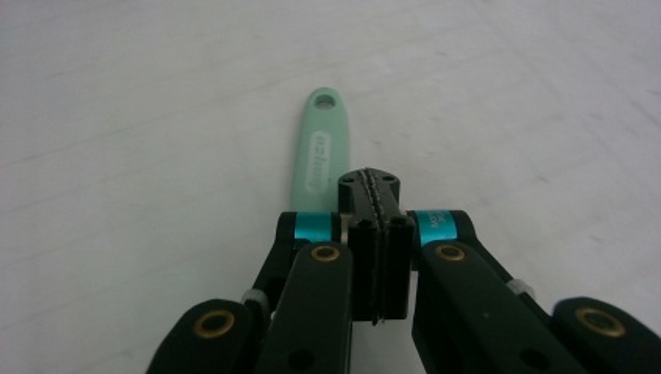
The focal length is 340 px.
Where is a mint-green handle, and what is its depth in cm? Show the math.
Pixel: (321, 147)
Edges: (297, 147), (348, 154)
Span in the image = √((348 - 297)² + (154 - 147)²) = 51 px
Real span ≈ 1.9 cm
Depth = focal length · real span / span in the image = 340 · 1.9 / 51 = 12.7 cm
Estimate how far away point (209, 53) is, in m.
0.147
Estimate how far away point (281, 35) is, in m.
0.153
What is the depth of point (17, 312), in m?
0.099
